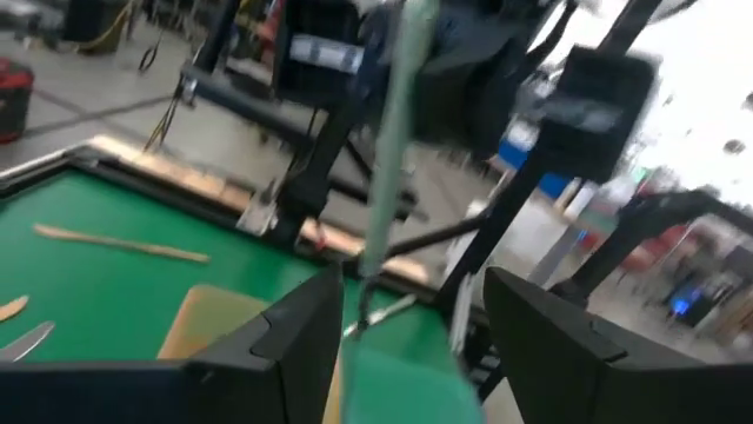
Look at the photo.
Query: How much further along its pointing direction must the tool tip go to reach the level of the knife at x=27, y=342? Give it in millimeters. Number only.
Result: 199
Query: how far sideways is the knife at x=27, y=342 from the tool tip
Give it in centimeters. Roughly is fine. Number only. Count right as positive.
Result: -35
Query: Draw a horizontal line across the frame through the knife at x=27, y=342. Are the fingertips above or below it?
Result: above
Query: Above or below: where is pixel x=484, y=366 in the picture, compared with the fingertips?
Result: below
